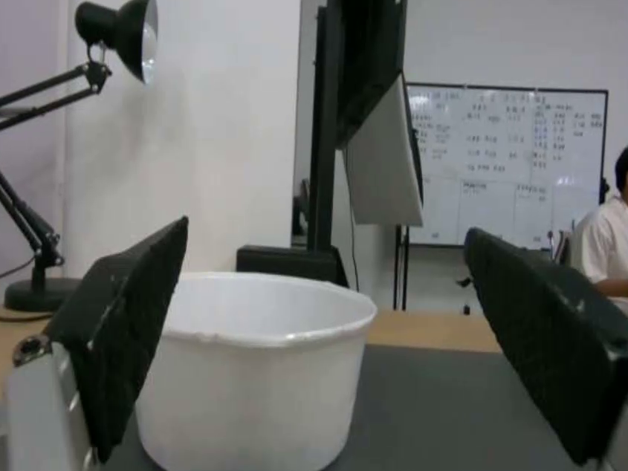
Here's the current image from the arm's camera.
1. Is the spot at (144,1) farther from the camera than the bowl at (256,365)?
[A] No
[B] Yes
[B] Yes
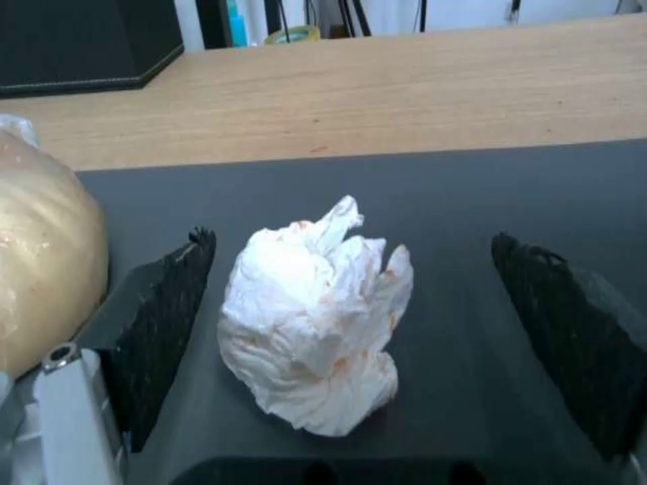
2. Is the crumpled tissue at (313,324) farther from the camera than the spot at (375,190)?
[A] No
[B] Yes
[A] No
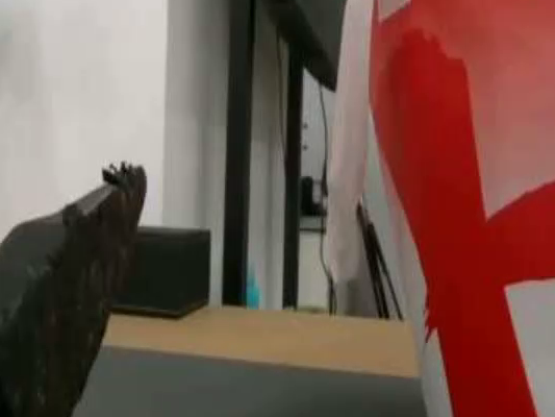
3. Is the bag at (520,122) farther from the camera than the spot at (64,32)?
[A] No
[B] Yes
[A] No
